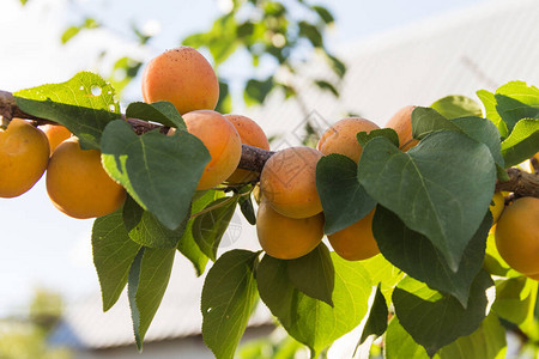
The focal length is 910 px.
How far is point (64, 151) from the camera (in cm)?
50.7
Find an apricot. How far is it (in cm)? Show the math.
Location: (82, 182)
Edges: (54, 151), (108, 213)
Span in pixels = √((108 − 54)² + (213 − 151)²) = 82 px
Real span ≈ 4.6 cm
Distance = focal length × real span / span in pixels = 910 × 4.6 / 82 = 51.0 cm
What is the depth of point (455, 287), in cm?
49.6
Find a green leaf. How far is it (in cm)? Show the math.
Location: (432, 187)
Edges: (363, 150), (483, 213)
Span in pixels = √((483 − 363)² + (213 − 150)²) = 136 px
Real span ≈ 7.1 cm
Distance = focal length × real span / span in pixels = 910 × 7.1 / 136 = 47.5 cm
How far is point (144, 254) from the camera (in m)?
0.58
